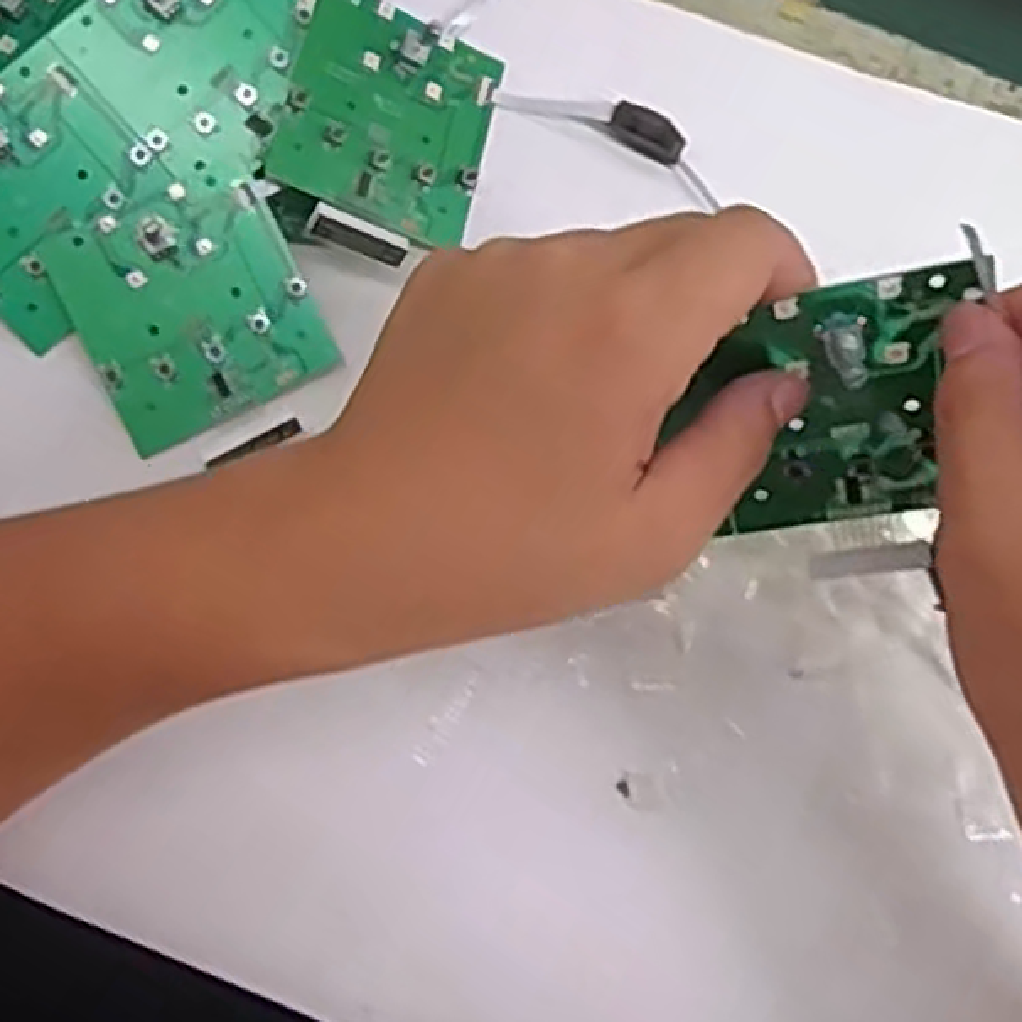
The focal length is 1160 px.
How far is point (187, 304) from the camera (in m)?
0.386
